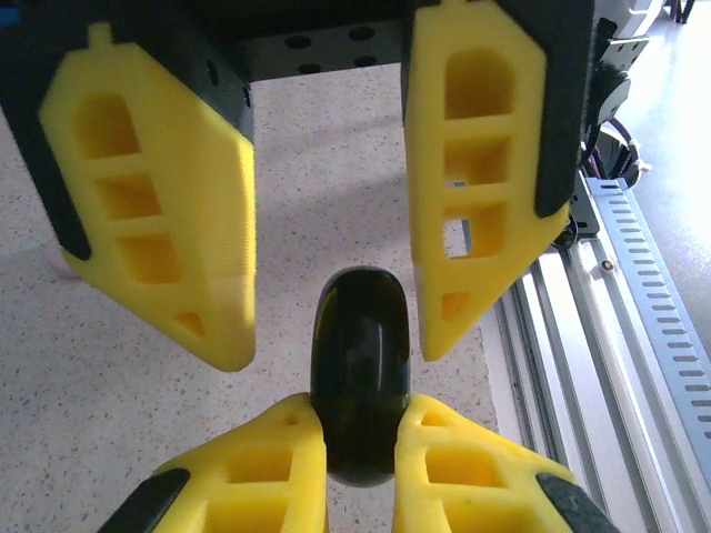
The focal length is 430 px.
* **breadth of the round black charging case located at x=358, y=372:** 1.9 cm
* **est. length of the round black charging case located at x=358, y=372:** 4.4 cm
